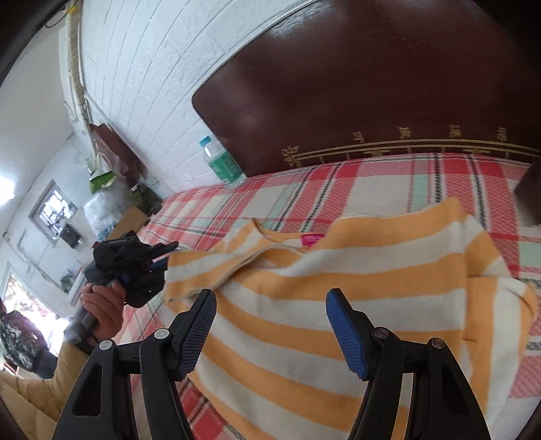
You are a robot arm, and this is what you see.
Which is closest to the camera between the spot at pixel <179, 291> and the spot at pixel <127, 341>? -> the spot at pixel <179, 291>
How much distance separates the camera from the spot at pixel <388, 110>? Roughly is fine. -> around 20 centimeters
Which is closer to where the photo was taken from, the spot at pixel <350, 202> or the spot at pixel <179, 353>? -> the spot at pixel <179, 353>
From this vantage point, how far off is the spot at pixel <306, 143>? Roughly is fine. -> around 34 centimeters
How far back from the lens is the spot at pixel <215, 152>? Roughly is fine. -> around 48 centimeters
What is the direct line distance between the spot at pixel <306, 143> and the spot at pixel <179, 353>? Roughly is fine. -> around 36 centimeters
